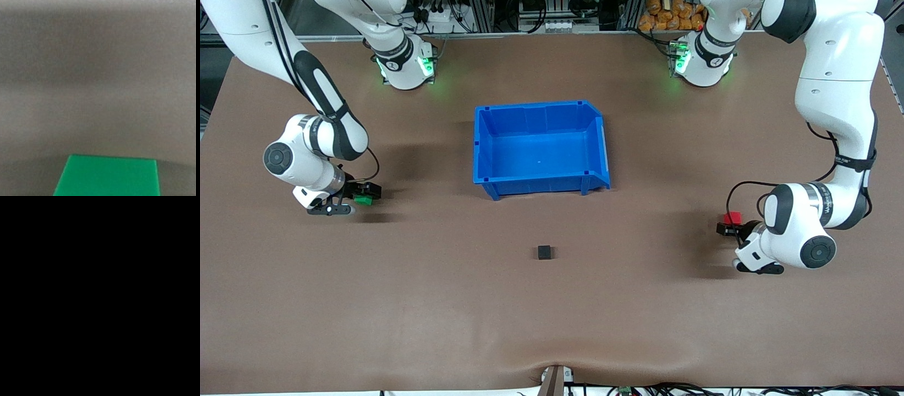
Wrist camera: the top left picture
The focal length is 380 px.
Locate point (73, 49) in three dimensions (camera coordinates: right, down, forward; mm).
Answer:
(-9, -18, 138)

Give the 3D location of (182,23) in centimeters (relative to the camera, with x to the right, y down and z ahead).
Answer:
(3.0, -2.7, 13.1)

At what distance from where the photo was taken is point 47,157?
0.498 feet

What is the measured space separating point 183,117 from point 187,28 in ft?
0.111

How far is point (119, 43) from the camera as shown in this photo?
135mm

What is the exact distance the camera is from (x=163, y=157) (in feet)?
0.480

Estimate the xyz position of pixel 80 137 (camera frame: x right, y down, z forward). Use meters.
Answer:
(-0.007, 0.015, 0.148)

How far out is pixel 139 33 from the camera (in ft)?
0.438

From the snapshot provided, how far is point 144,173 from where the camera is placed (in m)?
0.138

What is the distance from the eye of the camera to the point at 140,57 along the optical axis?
136 millimetres

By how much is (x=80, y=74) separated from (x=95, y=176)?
0.123 ft

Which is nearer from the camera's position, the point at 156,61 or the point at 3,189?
the point at 156,61

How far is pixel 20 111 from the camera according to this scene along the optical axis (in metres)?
0.147

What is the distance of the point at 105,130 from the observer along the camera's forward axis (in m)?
0.146

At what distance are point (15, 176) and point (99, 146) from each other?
0.120ft

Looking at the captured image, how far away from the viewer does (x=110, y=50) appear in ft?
0.448

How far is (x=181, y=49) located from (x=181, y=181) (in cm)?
5.3
